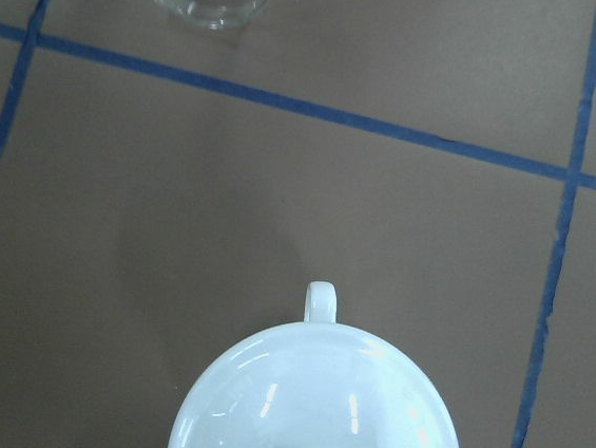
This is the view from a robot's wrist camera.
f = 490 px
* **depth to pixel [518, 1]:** 36.7cm
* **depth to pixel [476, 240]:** 35.0cm
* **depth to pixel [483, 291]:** 34.8cm
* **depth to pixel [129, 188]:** 34.0cm
